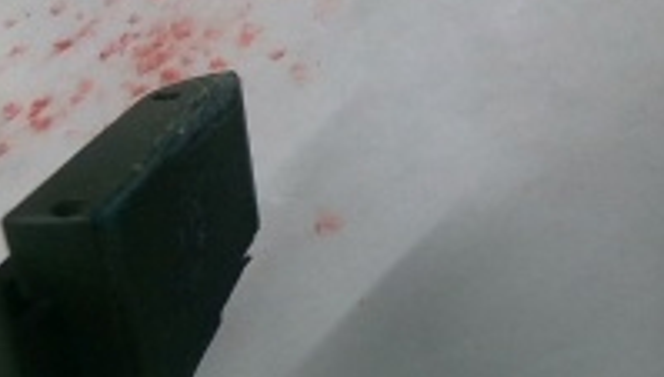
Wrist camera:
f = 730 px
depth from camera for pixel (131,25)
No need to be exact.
164 millimetres.

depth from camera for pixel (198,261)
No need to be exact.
78 millimetres.

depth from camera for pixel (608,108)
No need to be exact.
112 millimetres.

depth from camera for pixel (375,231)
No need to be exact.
120 millimetres.

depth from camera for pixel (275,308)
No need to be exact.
122 millimetres.

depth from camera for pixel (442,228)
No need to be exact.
116 millimetres.

